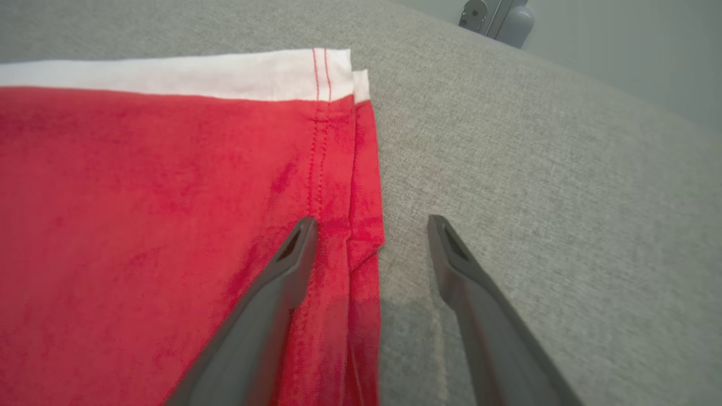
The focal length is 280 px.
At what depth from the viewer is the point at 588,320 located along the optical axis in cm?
9.7

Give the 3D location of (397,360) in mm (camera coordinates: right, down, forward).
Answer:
(12, 52, 89)

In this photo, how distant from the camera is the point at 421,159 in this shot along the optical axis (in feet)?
0.415

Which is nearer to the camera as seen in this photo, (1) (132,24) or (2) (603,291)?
(2) (603,291)

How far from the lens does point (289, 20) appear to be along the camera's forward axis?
163 mm

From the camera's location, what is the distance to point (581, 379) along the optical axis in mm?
87

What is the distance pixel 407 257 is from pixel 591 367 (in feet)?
0.235

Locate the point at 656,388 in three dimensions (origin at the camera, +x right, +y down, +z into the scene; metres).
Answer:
(0.101, 0.064, 0.086)

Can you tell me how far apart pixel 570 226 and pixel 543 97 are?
0.077 metres

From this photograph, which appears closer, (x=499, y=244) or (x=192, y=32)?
(x=499, y=244)

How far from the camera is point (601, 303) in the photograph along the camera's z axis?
0.100 metres

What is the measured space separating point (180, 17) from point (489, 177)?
194 millimetres

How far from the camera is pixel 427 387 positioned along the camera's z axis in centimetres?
8.7

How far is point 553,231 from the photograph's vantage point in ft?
0.370

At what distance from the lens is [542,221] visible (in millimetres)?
115

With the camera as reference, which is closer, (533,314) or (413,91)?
(533,314)

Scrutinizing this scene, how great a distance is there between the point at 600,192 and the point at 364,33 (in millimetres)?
151
